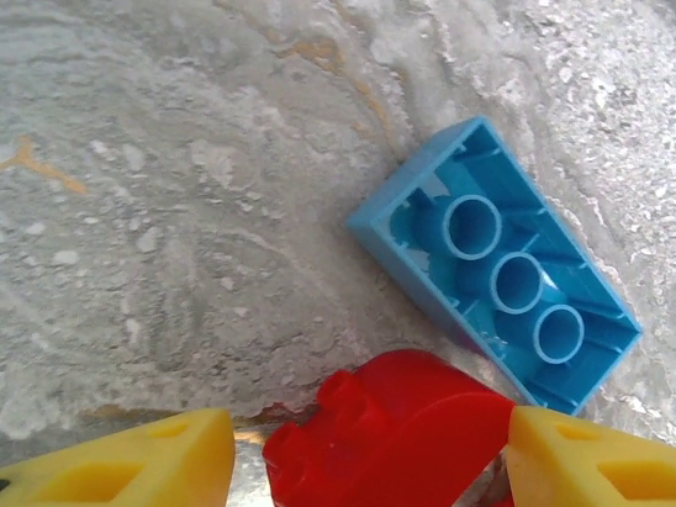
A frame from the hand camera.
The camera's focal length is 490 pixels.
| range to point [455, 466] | 0.093 metres |
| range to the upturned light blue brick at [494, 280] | 0.097 metres |
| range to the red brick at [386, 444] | 0.086 metres |
